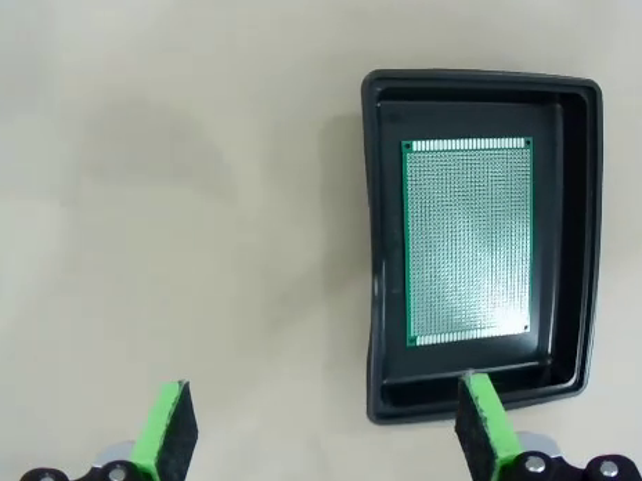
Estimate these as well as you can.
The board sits two hundred eighty-three millimetres from the camera.
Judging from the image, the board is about one hundred twenty-one millimetres long.
